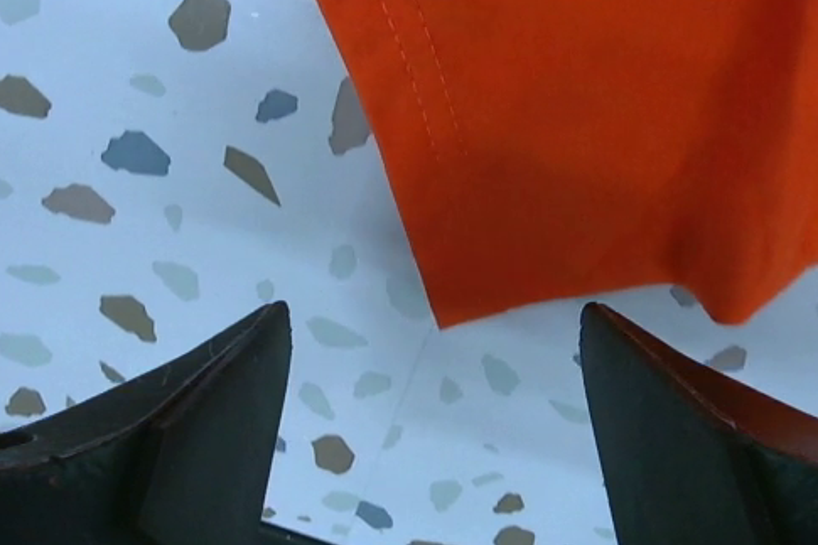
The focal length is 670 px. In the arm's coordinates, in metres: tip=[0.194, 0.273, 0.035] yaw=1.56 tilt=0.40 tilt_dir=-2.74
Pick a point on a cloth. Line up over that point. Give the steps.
Cloth: at (650, 54)
Spot straight below the gripper: (449, 269)
Gap right in the picture: about 0.041 m
Gap up in the picture: about 0.055 m
Picture right, in the arm's axes = (cos(yaw), sin(yaw)) = (cos(1.56), sin(1.56)) = (0.011, 1.000)
Picture up, in the arm's axes = (-sin(yaw), cos(yaw)) = (-1.000, 0.011)
Move = gap right * picture right + gap up * picture up = 0.041 * (0.011, 1.000) + 0.055 * (-1.000, 0.011) = (-0.055, 0.042) m
Goal = tip + move = (0.194, 0.273) + (-0.055, 0.042) = (0.139, 0.315) m
Length of the move = sqrt((-0.055)^2 + 0.042^2) = 0.069 m
Lined up already (within 0.02 m)? 0.069 >= 0.02, so no
